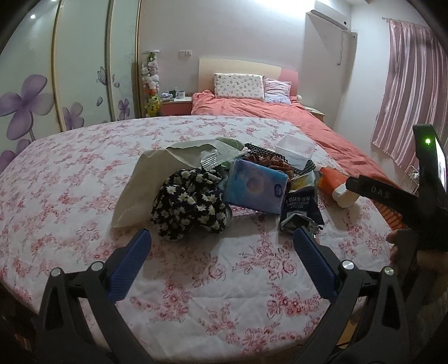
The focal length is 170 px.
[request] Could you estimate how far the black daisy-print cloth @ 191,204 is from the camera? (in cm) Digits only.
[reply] 14.4
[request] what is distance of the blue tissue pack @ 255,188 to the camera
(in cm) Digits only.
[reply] 19.3
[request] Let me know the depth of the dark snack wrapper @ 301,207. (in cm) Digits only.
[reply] 20.0
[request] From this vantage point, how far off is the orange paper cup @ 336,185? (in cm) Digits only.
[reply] 22.4
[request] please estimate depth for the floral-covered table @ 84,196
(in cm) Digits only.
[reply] 20.5
